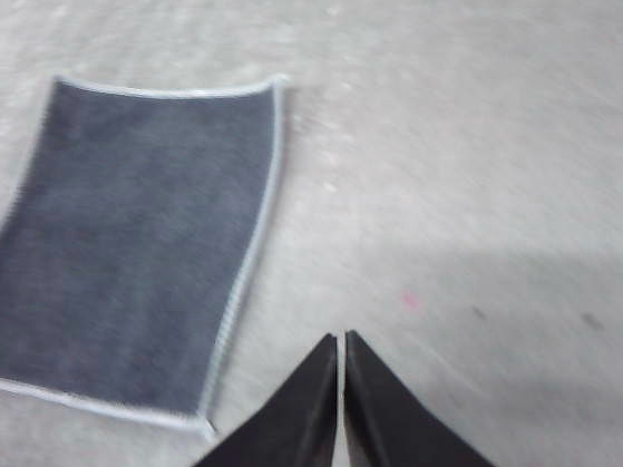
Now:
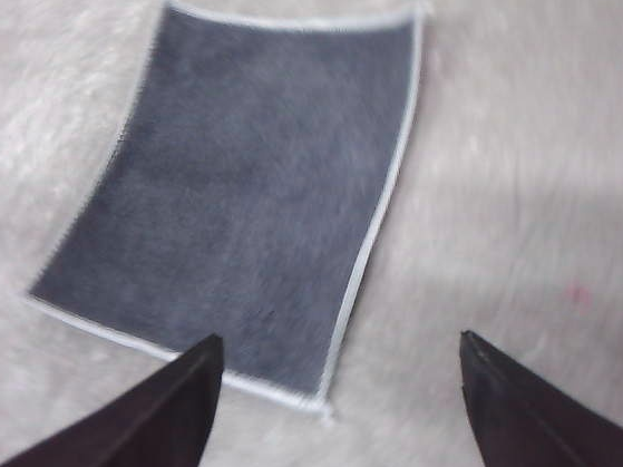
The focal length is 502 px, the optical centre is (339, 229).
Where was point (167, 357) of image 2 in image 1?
[59, 399]
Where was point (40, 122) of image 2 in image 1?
out of view
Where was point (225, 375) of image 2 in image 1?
[113, 407]
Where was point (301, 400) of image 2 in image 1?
[183, 421]
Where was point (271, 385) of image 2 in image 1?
[155, 410]
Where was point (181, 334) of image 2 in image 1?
[72, 376]
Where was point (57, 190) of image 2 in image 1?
out of view
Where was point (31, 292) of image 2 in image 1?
out of view
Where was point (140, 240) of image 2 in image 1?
[32, 293]
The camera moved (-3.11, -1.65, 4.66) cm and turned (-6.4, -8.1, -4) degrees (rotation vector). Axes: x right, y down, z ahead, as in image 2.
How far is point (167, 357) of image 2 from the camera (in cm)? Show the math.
Match in image 1: (59, 399)
Lens distortion: small
With the camera's turn undone = (59, 399) rotated by (6.4, 8.1, 4) degrees = (144, 314)
Shift in y = 314 - 357 = -43 px
Pixels from centre = 314 - 229 = 85 px
Depth = (focal length × move down - pixels from centre × move ahead) / shift = (502 × (-1.65) - 85 × 4.66) / (-43) = (-828.3 - 396.1) / (-43) = -1224.4 / (-43) = 28.5 cm
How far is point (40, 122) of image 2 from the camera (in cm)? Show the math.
Match in image 1: out of view, so can't triangulate
Depth ≈ 44.3 cm
